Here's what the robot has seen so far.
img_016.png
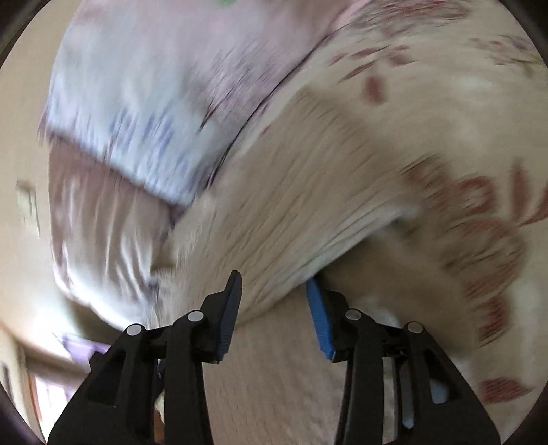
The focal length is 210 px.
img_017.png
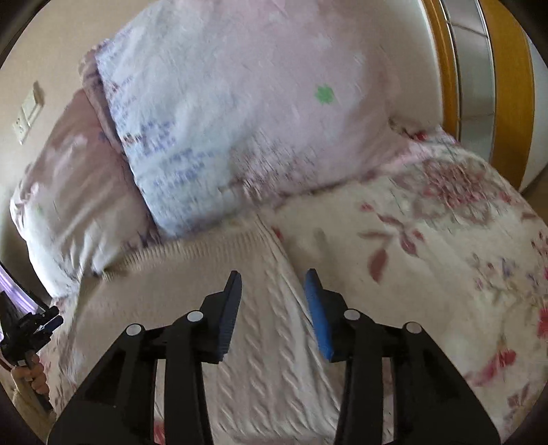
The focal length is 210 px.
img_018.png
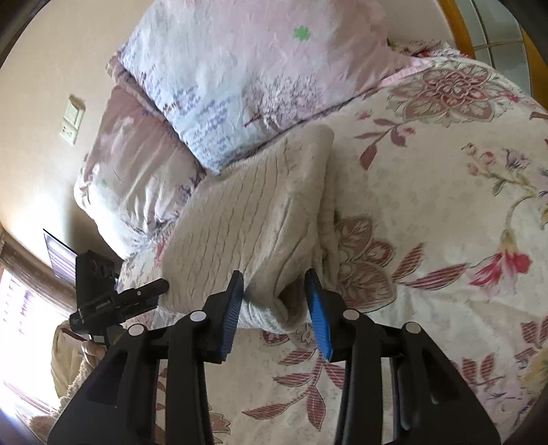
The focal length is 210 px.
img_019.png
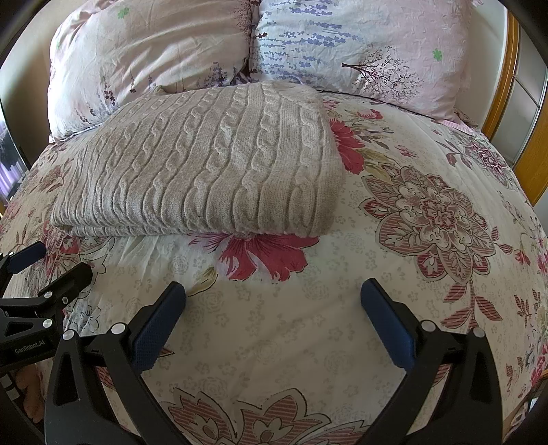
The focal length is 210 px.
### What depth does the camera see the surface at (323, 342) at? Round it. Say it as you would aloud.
Four inches

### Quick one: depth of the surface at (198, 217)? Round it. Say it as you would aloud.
Four inches

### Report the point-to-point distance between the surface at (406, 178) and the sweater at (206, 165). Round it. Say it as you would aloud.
Seven inches

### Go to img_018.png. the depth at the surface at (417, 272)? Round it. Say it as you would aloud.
Five inches

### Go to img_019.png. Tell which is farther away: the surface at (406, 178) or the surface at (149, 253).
The surface at (406, 178)

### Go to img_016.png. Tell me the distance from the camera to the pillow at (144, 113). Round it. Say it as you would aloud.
Eight inches

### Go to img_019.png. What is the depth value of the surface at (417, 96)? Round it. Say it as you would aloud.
Ten inches

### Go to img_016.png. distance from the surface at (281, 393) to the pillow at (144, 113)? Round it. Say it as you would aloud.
Thirteen inches

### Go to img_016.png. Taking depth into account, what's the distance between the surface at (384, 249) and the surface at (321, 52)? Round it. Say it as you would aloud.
Ten inches

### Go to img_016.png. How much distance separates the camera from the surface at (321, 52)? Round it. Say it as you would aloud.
Eight inches

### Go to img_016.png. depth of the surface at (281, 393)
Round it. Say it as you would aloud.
Five inches

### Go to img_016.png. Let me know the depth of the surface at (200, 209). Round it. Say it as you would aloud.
Eleven inches

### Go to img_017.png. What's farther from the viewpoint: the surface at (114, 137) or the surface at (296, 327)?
The surface at (114, 137)

